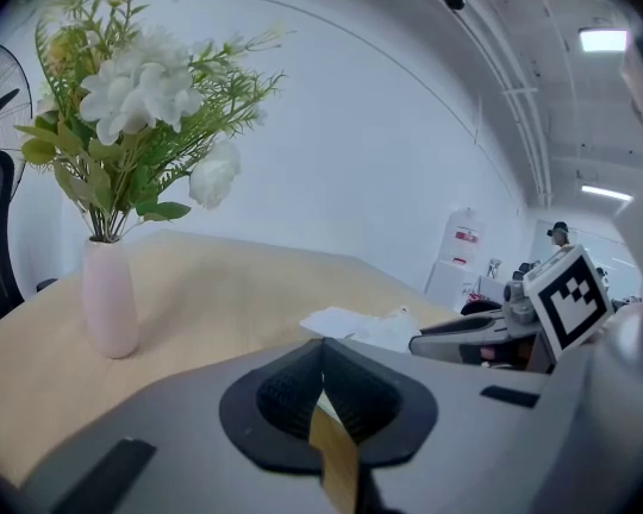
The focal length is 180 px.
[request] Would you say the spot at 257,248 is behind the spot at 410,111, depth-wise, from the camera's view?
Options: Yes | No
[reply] No
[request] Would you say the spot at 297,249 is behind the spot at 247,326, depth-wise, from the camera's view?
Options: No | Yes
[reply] Yes
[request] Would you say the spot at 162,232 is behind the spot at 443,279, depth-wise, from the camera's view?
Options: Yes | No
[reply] No
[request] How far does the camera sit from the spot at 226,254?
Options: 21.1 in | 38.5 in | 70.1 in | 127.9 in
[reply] 21.1 in
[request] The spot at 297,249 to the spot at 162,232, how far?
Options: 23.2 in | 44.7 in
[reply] 23.2 in
